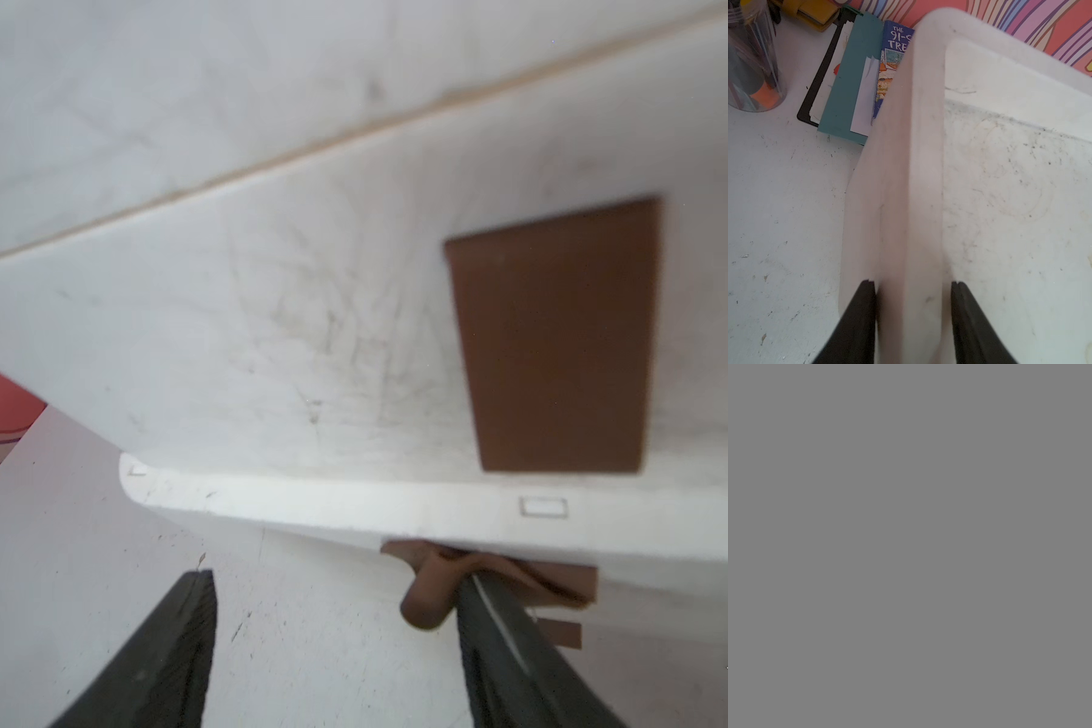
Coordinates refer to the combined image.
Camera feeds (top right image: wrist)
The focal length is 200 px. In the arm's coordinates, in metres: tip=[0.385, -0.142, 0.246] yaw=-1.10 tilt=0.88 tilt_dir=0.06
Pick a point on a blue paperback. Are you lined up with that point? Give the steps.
Blue paperback: pixel (895, 41)
Where the gripper would land if lowered straight down: (850, 264)
Gap right in the picture ≈ 0.037 m
Gap up in the picture ≈ 0.353 m
Picture right, in the arm's axes = (cos(yaw), sin(yaw)) = (cos(-1.10), sin(-1.10)) = (0.454, -0.891)
Picture up, in the arm's axes = (-sin(yaw), cos(yaw)) = (0.891, 0.454)
Move = gap right · picture right + gap up · picture up = 0.037 · (0.454, -0.891) + 0.353 · (0.891, 0.454) = (0.331, 0.127) m
Goal = tip + move = (0.385, -0.142) + (0.331, 0.127) = (0.716, -0.015) m
Distance to move = √(0.331² + 0.127²) = 0.355 m
Lined up (within 0.02 m)? 0.355 ≥ 0.02, so no
